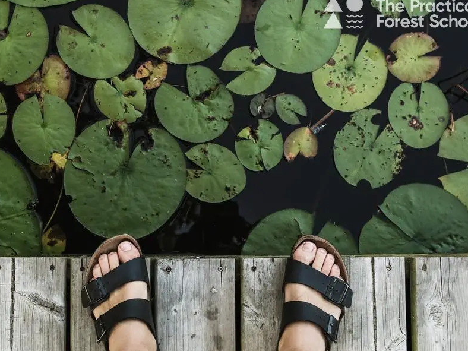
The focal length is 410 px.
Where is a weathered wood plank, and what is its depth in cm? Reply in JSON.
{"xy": [25, 304], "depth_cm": 67.0}
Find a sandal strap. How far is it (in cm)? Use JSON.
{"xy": [319, 282], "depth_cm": 66.3}
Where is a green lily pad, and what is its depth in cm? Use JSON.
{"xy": [124, 180], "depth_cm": 71.0}
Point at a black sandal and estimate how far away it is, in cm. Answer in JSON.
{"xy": [113, 284], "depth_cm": 66.2}
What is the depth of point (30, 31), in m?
0.71
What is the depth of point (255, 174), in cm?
73.6
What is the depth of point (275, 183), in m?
0.74
